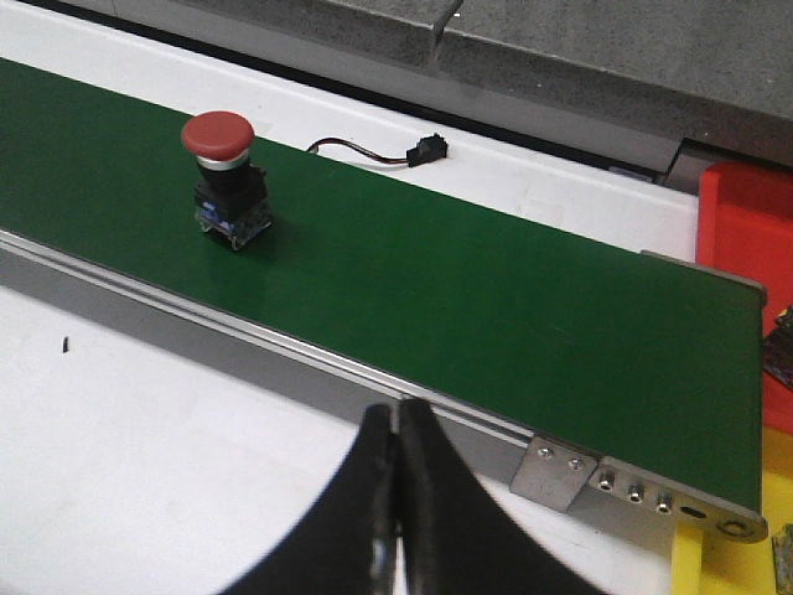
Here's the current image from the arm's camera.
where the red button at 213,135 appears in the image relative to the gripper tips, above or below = above
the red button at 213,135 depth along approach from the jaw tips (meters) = 0.226
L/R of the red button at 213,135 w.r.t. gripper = left
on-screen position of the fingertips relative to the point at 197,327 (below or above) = below
